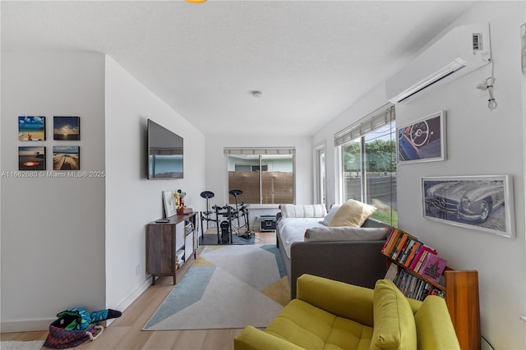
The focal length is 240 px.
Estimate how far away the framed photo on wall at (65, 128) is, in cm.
213.3
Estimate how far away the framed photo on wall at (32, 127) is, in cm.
212.1
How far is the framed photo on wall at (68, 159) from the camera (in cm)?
213.1
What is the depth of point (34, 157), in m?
2.107
